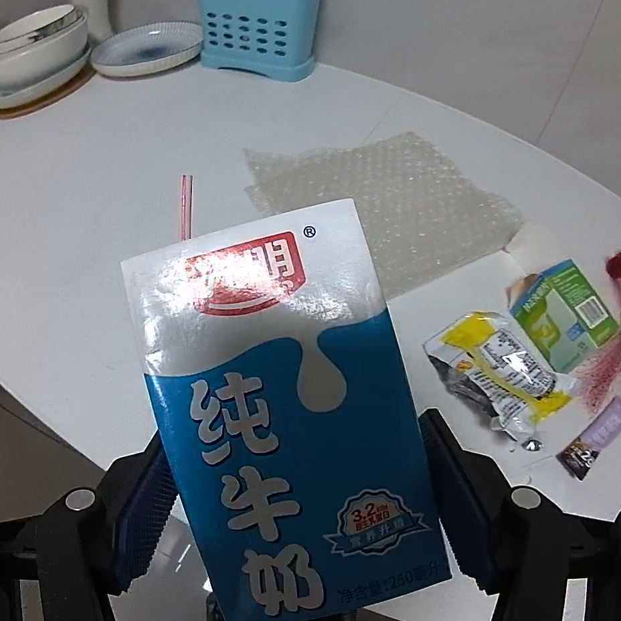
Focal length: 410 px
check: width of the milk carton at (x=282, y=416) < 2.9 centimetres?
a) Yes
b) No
b
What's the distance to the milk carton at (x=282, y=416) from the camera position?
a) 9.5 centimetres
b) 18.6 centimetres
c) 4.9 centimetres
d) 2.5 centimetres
a
